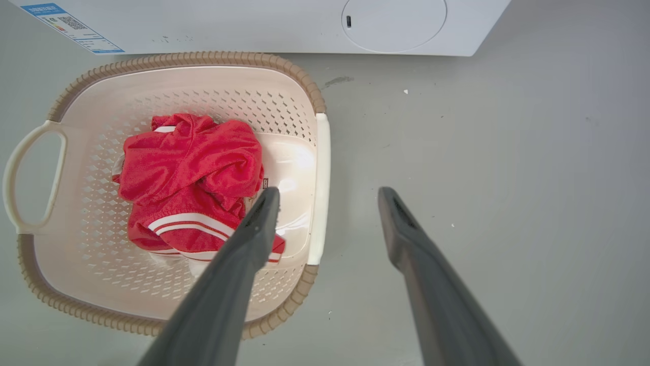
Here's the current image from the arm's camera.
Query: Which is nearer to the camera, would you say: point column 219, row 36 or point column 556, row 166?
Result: point column 556, row 166
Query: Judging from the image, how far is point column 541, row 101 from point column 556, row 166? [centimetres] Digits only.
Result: 9.1
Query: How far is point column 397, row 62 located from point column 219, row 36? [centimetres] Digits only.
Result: 27.0
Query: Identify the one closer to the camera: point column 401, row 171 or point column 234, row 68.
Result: point column 234, row 68
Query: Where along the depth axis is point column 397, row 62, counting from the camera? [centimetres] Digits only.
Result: 37.6
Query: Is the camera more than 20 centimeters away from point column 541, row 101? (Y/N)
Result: Y.
